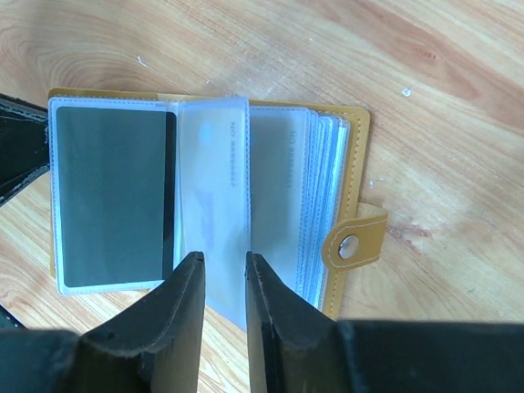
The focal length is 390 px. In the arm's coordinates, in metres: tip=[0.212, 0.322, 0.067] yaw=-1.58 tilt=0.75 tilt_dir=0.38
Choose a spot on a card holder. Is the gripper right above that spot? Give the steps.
Card holder: pixel (269, 223)
Going straight down, the gripper lands at: (227, 249)
Offset right in the image ≈ 0.013 m
Offset up in the image ≈ 0.007 m
Image right, in the arm's axes = (cos(yaw), sin(yaw)) = (cos(-1.58), sin(-1.58)) = (-0.009, -1.000)
Image up, in the arm's axes = (-sin(yaw), cos(yaw)) = (1.000, -0.009)
Move = offset right × image right + offset up × image up = 0.013 × (-0.009, -1.000) + 0.007 × (1.000, -0.009) = (0.007, -0.013) m
Goal = tip + move = (0.212, 0.322) + (0.007, -0.013) = (0.219, 0.309) m
Distance to move = √(0.007² + (-0.013)²) = 0.015 m
Lined up (within 0.02 m)? 0.015 < 0.02, so yes
